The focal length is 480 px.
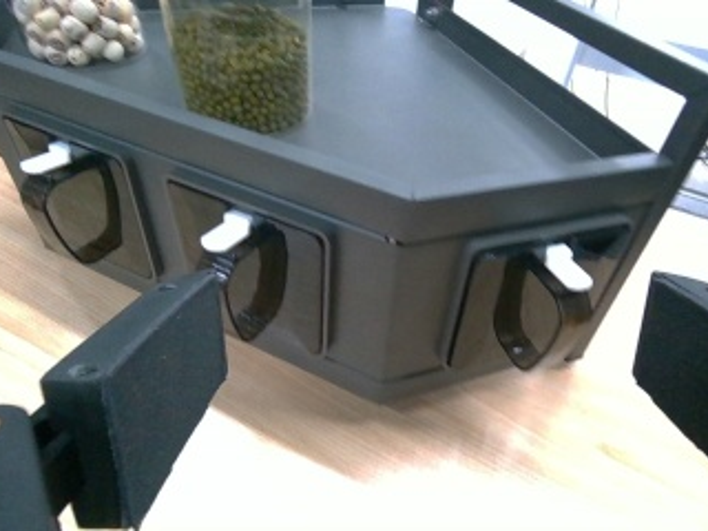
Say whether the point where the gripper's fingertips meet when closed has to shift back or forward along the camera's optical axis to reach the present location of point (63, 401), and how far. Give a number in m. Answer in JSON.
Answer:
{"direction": "back", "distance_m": 0.048}

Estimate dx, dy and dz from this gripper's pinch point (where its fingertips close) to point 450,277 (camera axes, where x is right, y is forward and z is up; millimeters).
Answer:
(24, 89, 1)

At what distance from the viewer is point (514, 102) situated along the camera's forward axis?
11.03 inches

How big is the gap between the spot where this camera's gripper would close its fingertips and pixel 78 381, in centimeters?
7.1

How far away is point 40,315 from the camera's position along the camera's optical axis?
0.316m

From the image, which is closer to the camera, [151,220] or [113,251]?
[151,220]

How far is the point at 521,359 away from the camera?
227 millimetres

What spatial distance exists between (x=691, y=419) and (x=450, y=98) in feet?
0.771

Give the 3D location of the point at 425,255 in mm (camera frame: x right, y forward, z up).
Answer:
(28, 187, 4)

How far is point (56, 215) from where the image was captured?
24.4 centimetres

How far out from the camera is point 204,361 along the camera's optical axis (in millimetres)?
93

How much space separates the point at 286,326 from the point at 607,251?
0.515 feet

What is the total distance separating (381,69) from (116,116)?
0.163 meters

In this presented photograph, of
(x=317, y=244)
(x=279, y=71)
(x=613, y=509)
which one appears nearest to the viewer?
(x=317, y=244)

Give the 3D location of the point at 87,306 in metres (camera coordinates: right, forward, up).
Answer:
(-0.172, 0.323, -0.027)

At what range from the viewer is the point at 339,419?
0.885 feet

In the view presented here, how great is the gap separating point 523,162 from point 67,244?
23.4 centimetres

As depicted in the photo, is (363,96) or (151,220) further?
(363,96)

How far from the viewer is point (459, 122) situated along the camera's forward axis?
0.844 feet

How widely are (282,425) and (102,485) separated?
208 millimetres

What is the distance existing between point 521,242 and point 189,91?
162 mm

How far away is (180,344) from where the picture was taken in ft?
0.271

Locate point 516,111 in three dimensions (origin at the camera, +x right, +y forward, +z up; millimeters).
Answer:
(94, 272, 89)

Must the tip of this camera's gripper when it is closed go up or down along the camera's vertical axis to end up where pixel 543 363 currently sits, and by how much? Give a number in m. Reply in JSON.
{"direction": "down", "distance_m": 0.039}

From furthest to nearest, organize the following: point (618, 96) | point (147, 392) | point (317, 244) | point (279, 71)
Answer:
1. point (618, 96)
2. point (279, 71)
3. point (317, 244)
4. point (147, 392)

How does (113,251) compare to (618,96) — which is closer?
(113,251)

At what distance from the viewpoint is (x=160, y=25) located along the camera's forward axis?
1.133ft
